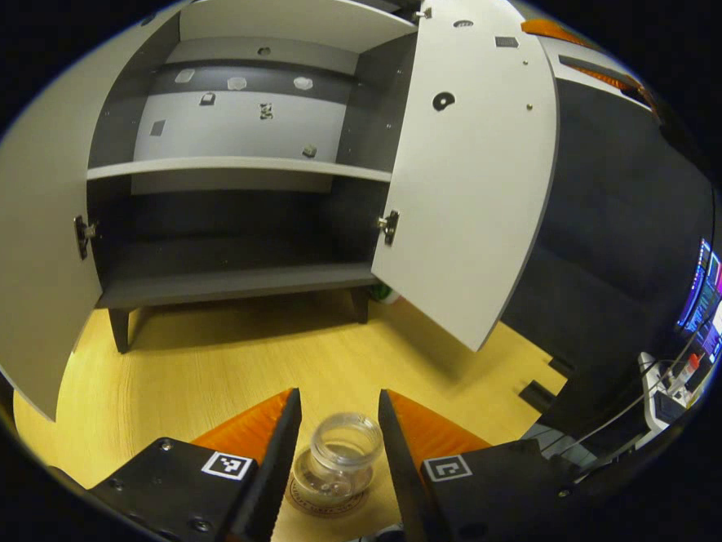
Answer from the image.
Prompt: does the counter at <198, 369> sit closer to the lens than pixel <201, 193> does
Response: yes

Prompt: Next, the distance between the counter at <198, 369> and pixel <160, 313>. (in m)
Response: 0.173 m

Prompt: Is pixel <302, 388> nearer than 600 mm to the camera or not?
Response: yes

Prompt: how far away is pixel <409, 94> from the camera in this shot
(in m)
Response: 0.327 m

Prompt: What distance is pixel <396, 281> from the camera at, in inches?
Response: 14.7 in

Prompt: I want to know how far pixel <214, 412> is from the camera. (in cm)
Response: 24.0 cm

